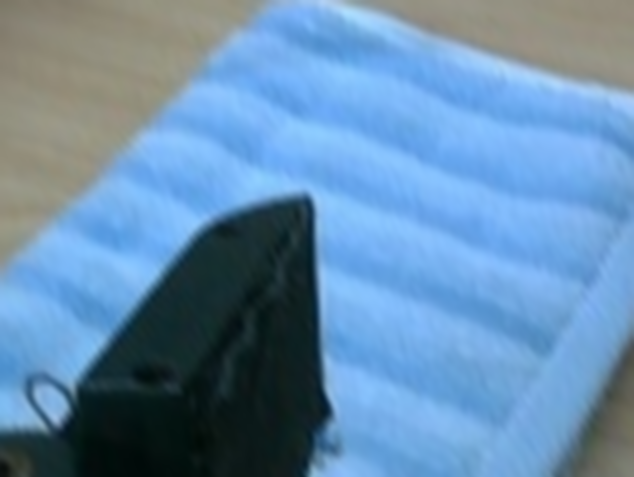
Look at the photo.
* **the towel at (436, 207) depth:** 23.0 cm
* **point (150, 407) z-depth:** 7.2 cm
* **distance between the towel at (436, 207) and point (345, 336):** 3.7 cm
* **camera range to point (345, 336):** 21.4 cm
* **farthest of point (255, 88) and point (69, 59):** point (69, 59)
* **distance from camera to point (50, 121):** 30.7 cm
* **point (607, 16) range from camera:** 29.1 cm
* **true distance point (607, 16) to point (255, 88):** 10.6 cm
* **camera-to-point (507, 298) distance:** 20.8 cm
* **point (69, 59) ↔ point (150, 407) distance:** 26.9 cm
